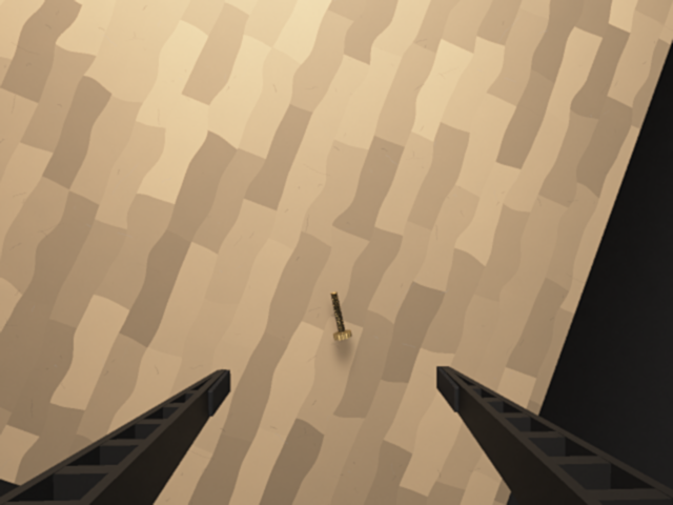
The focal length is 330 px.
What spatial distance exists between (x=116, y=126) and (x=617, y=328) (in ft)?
2.551

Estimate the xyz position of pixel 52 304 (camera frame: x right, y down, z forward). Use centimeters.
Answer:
(-21.4, 3.9, 24.6)

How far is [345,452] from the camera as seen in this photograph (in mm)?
260

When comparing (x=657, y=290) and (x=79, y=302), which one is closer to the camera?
(x=79, y=302)

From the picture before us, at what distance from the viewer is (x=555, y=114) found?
0.279m

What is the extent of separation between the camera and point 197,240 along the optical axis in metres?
0.255

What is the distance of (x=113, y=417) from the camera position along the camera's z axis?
24.8 centimetres

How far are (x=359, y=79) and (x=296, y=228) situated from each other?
0.435ft

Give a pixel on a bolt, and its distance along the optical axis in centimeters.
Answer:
(339,320), 25.2 centimeters

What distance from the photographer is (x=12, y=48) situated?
249 millimetres

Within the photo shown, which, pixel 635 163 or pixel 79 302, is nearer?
pixel 79 302

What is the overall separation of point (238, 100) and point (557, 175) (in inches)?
10.71

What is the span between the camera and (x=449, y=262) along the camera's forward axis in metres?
0.270

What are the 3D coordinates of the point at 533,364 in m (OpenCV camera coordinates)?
(0.164, 0.093, 0.273)

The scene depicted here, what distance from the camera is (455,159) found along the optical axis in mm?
272

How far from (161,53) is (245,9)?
0.075 metres

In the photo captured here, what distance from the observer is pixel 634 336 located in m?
0.547

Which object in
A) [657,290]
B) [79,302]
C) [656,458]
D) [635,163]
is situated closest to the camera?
[79,302]
